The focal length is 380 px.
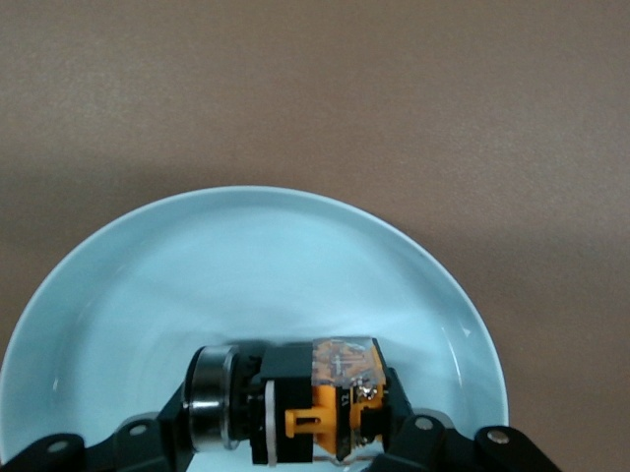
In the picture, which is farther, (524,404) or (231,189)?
(524,404)

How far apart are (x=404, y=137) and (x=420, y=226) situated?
0.035 metres

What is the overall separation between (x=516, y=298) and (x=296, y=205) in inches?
3.79

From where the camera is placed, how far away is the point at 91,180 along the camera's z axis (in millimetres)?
146

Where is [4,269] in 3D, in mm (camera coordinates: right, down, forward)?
(-126, 12, 152)

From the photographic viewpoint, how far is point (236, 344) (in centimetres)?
15.3

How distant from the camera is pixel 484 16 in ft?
0.451

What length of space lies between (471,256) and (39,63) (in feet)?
0.587

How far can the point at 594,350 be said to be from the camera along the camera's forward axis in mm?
156

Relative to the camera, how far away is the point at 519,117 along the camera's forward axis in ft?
0.468

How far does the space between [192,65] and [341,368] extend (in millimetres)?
121

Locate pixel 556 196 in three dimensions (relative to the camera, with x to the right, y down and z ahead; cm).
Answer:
(9.3, -1.7, 14.7)

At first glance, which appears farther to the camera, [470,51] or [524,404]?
[524,404]

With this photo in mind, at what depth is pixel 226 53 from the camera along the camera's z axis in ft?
0.458

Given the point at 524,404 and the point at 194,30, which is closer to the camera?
the point at 194,30

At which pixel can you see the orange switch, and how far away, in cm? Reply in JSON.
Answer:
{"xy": [315, 401], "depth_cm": 12.1}

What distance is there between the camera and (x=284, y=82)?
14.1cm

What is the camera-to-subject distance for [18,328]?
133 millimetres
